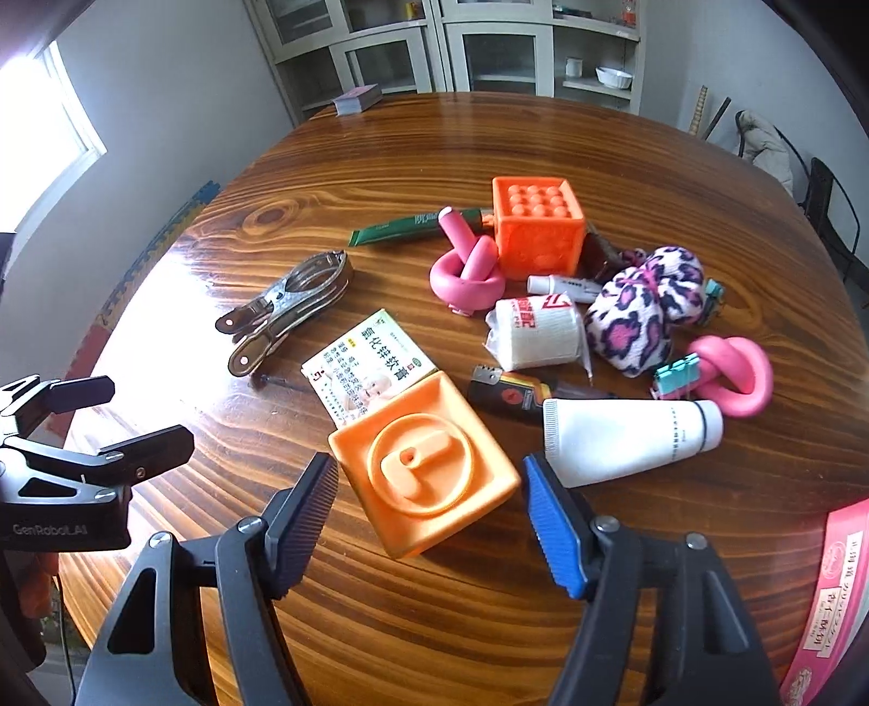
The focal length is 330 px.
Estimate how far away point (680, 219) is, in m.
0.228
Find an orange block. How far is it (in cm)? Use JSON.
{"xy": [427, 469], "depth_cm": 11.6}
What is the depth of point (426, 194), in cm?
27.9
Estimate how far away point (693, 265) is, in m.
0.136
